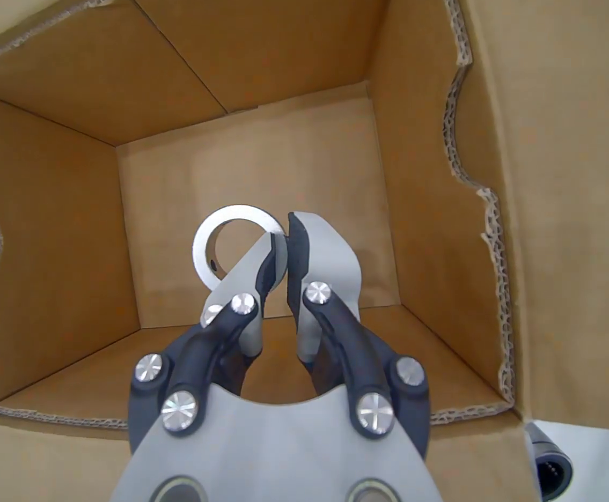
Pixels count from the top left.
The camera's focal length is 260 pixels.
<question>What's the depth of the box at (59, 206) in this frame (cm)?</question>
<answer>20.3 cm</answer>
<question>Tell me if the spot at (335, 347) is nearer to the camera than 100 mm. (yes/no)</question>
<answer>yes</answer>
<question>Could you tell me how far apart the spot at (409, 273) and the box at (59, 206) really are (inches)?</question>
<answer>12.2 in</answer>
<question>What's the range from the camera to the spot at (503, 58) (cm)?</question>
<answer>8.7 cm</answer>
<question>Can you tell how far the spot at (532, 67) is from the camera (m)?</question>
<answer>0.083 m</answer>
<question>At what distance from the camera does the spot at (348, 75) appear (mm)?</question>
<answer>224 mm</answer>
